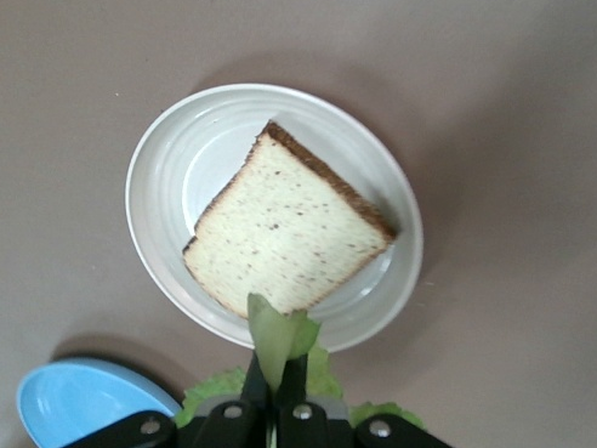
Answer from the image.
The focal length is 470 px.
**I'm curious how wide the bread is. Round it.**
Somewhere near 10 centimetres.

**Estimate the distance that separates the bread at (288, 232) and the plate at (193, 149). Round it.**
That's roughly 8 centimetres.

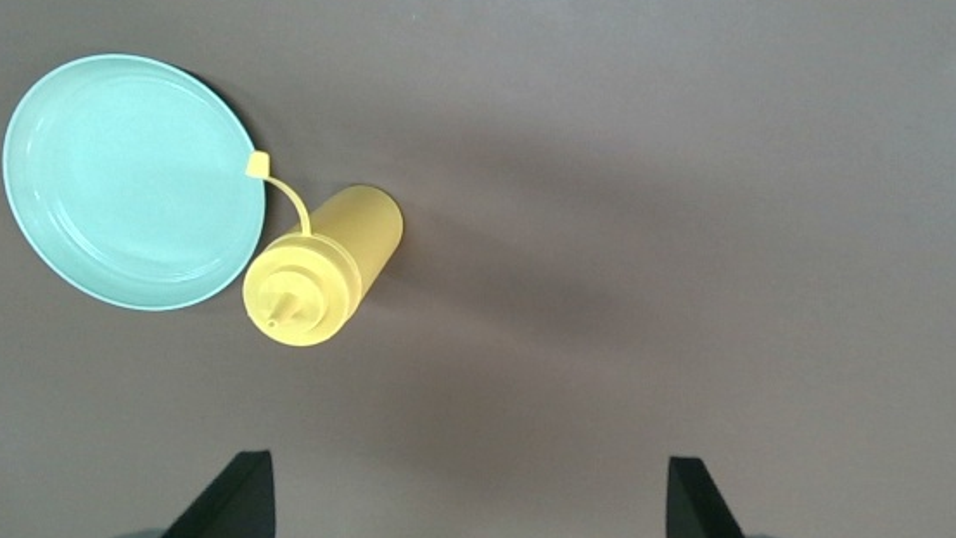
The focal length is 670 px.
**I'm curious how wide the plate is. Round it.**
Somewhere near 20 centimetres.

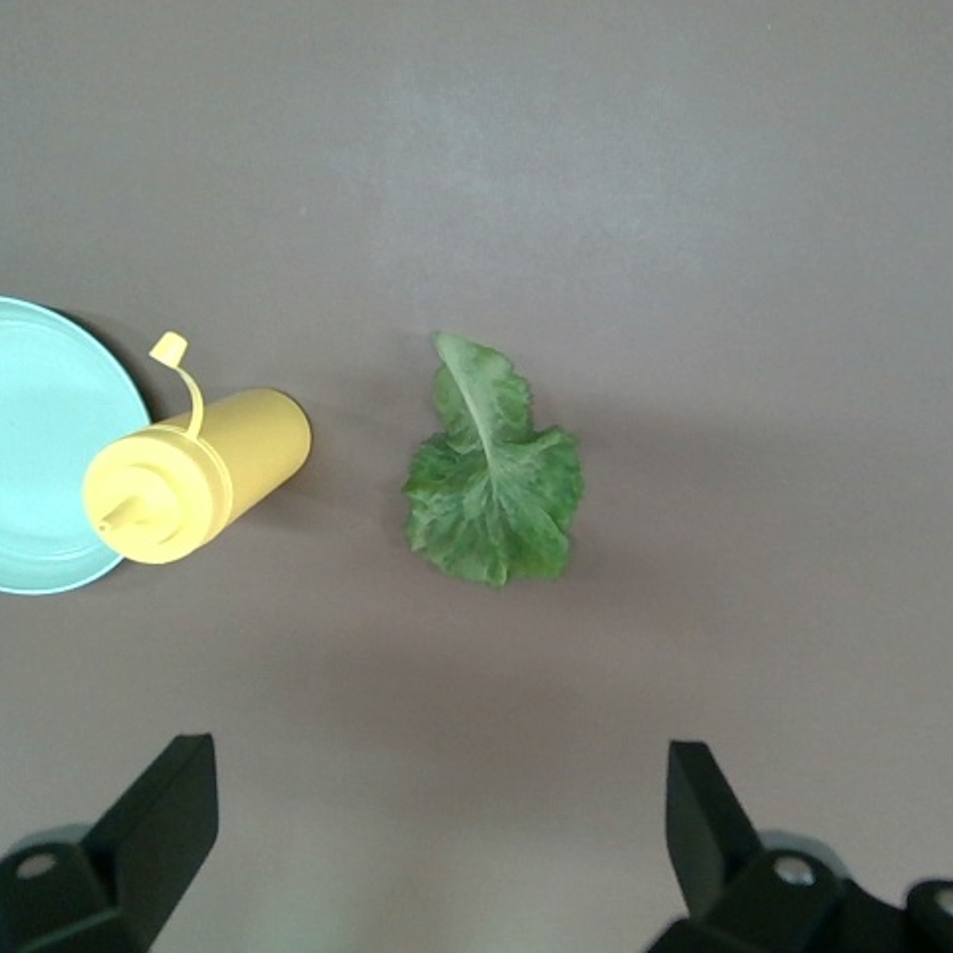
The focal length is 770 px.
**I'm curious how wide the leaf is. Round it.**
Somewhere near 11 centimetres.

